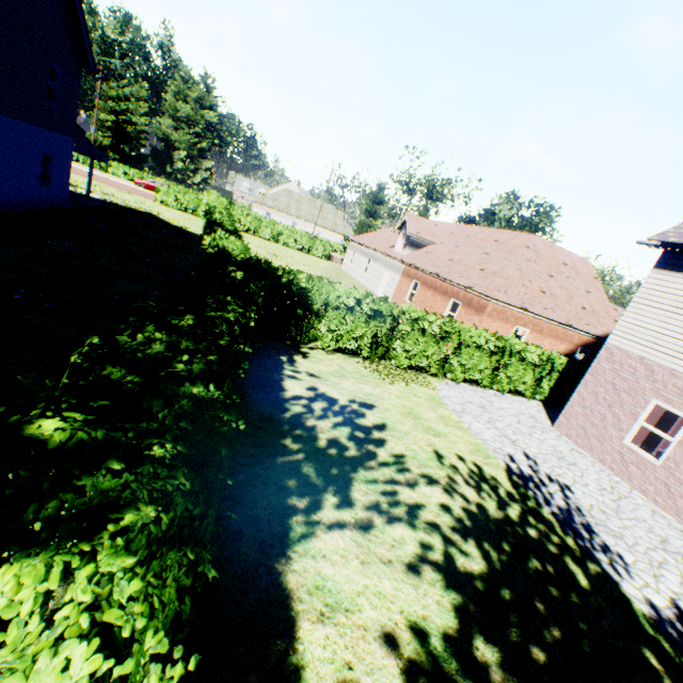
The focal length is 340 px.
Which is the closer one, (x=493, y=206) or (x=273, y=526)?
(x=273, y=526)

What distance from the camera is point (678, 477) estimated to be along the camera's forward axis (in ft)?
30.1

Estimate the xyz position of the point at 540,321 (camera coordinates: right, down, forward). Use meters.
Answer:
(10.59, -1.05, 18.17)

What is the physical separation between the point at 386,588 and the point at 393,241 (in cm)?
3016

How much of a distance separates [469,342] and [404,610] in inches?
401

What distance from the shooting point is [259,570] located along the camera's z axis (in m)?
3.99

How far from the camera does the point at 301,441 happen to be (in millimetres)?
6555

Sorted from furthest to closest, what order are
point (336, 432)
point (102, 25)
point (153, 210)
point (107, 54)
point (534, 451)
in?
point (107, 54), point (102, 25), point (153, 210), point (534, 451), point (336, 432)

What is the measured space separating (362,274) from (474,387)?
70.9ft

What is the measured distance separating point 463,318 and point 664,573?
1315 cm

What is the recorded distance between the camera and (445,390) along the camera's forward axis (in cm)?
1234

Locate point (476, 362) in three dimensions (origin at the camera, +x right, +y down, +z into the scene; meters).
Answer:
(5.24, 0.81, 13.27)

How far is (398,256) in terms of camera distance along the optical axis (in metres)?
27.1

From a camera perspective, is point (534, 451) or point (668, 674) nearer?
point (668, 674)

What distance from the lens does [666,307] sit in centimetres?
1029

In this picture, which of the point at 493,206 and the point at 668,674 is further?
the point at 493,206

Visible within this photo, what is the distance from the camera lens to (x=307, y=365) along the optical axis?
10055 mm

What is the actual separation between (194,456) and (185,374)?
4.02 ft

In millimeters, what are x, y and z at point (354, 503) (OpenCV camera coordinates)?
(216, 2617, 5527)

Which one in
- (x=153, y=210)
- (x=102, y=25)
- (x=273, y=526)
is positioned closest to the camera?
(x=273, y=526)

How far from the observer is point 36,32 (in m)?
13.0

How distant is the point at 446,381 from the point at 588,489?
217 inches

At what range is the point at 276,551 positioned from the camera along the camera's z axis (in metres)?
4.28
